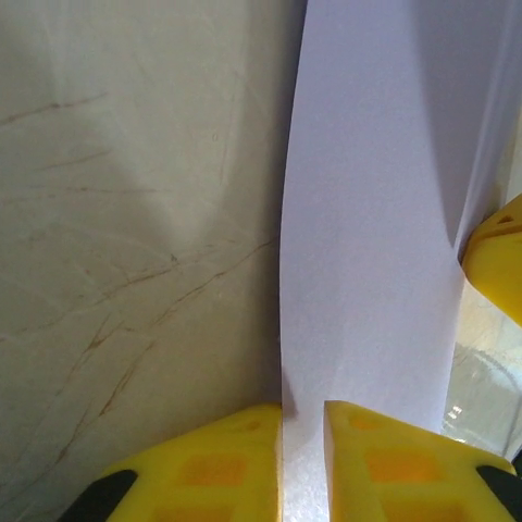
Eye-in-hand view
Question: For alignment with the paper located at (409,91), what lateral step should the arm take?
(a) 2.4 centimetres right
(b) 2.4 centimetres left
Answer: a

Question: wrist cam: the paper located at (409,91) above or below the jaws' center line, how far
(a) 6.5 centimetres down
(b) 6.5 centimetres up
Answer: b

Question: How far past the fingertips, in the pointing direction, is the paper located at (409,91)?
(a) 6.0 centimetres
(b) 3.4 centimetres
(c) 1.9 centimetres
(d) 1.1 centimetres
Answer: b

